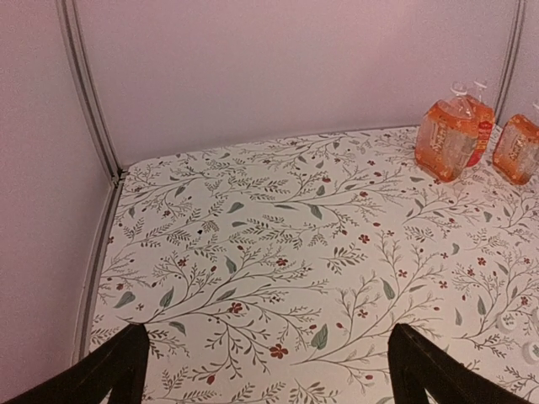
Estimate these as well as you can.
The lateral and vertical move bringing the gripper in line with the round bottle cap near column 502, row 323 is 0.31 m right and 0.18 m down.
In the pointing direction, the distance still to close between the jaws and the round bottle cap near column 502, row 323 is 0.11 m.
